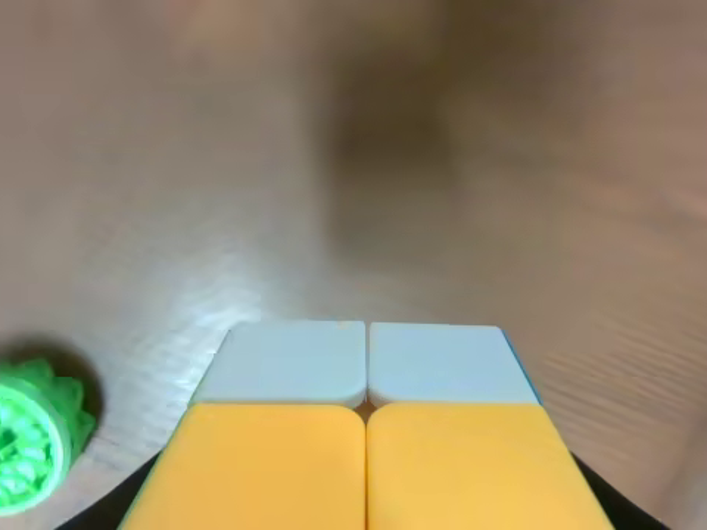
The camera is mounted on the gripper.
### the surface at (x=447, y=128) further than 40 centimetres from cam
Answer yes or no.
no

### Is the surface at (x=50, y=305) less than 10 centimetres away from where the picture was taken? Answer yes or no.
no

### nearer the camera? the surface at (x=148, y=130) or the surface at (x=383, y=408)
the surface at (x=383, y=408)

